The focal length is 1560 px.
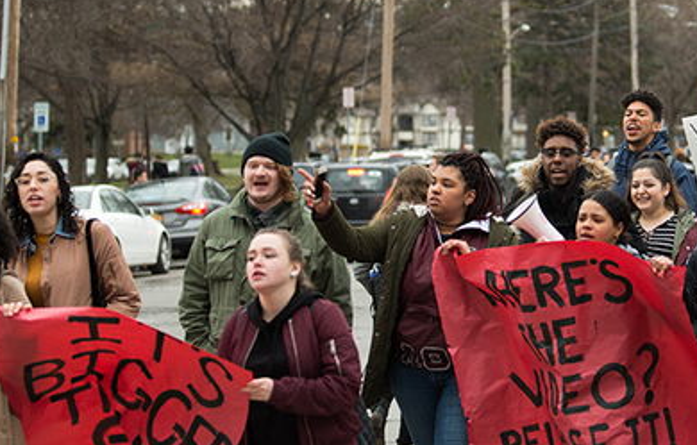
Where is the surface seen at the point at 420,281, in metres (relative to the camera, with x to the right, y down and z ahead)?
(0.29, 0.23, 6.18)

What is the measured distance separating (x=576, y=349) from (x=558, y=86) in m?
70.6

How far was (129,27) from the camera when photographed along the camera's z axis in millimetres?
47105

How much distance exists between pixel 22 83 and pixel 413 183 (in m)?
44.0

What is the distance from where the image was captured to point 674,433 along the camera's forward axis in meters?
5.81

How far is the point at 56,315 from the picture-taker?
5.28 metres

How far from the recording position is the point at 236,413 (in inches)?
197

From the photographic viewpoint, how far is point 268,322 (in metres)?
5.05

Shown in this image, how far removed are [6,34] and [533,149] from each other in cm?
5109

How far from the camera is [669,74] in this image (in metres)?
77.9

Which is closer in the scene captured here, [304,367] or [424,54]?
[304,367]

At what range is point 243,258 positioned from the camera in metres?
6.41

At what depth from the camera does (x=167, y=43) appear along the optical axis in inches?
1894

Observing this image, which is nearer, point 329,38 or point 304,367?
point 304,367

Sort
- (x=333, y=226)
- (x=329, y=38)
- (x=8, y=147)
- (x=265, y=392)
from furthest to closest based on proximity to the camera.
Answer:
(x=329, y=38), (x=8, y=147), (x=333, y=226), (x=265, y=392)

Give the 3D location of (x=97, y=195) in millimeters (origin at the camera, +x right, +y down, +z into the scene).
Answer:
(-4121, -434, 25804)

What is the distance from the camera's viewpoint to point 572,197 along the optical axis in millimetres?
7655

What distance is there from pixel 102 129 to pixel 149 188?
36066mm

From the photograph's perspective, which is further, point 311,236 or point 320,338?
point 311,236

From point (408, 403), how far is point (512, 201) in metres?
2.20

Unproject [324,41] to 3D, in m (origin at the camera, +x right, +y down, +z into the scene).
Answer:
(-0.74, -5.61, 48.83)

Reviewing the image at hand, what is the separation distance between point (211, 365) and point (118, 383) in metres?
0.46

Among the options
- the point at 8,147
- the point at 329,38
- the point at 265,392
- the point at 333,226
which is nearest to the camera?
the point at 265,392
